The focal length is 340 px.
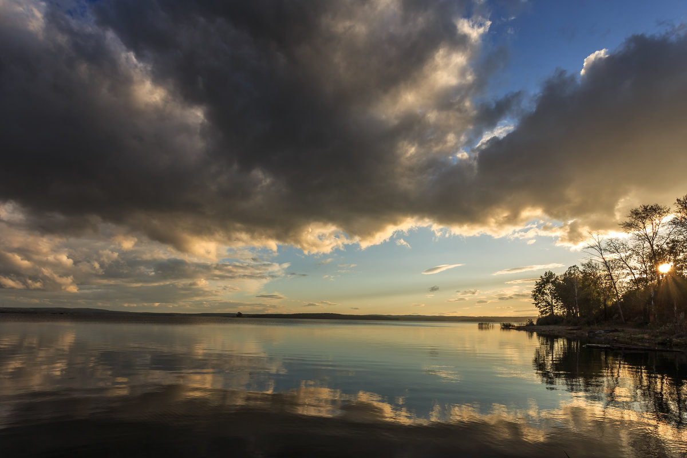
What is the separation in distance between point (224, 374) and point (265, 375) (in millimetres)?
2622

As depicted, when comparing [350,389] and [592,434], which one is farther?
[350,389]

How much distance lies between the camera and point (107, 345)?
3697cm

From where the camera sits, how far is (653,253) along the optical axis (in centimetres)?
6028

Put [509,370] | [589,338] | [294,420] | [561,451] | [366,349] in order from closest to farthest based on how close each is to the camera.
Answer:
[561,451]
[294,420]
[509,370]
[366,349]
[589,338]

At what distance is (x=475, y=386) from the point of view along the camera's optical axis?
65.6ft

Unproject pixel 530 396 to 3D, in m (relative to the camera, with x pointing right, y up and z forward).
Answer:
(9.66, -8.62, 17.64)

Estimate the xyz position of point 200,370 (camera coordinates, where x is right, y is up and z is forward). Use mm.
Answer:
(-9544, -9430, 22797)

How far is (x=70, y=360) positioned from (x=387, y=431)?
2627 cm

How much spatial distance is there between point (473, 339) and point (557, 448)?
57.6m

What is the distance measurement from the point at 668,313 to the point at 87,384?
272 ft

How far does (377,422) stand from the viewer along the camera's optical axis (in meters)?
12.9

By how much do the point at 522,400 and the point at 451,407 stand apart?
441cm

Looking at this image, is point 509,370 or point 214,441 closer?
point 214,441

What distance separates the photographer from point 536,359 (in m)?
34.3

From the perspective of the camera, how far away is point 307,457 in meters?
9.53

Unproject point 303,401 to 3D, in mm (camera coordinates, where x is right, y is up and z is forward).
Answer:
(-1825, -7806, 15492)

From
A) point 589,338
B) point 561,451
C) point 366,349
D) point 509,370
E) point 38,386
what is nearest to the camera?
point 561,451

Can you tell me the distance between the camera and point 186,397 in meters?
15.8

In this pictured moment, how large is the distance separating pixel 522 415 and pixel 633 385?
12.0 meters

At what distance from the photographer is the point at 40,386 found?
17281 millimetres

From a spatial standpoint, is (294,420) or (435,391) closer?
(294,420)

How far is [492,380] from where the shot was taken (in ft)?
72.3
